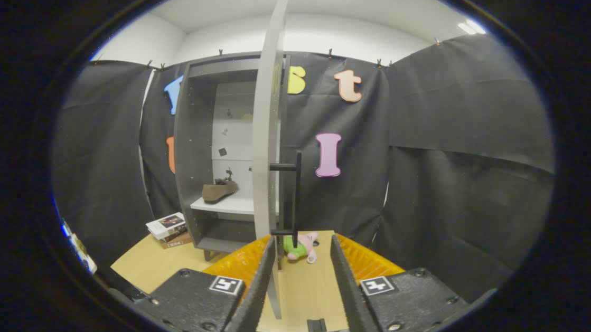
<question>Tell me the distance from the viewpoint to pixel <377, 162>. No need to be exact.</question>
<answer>106 cm</answer>
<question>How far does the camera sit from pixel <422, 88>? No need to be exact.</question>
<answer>66 cm</answer>
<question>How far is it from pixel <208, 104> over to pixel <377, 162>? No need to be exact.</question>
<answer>109 cm</answer>
